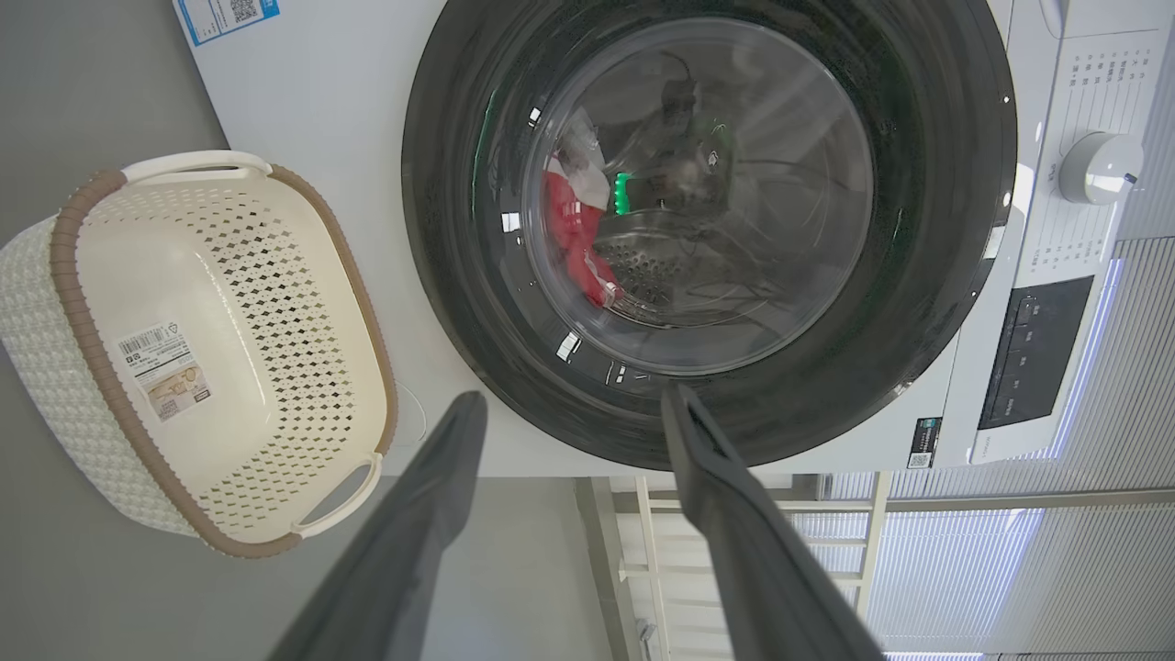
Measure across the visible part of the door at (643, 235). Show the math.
Physical span: about 45.8 cm
Edge pixels: (409, 235), (991, 235)
Span in the image = 991 - 409 = 582 px
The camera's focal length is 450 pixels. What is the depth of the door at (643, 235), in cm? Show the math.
Depth = focal length * physical span / span in the image = 450 * 45.8 / 582 = 35.4 cm
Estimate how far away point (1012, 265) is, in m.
0.35
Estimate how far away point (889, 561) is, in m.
1.76
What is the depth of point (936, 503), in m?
1.58
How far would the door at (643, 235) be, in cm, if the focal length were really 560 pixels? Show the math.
Depth = focal length * physical span / span in the image = 560 * 45.8 / 582 = 44.1 cm
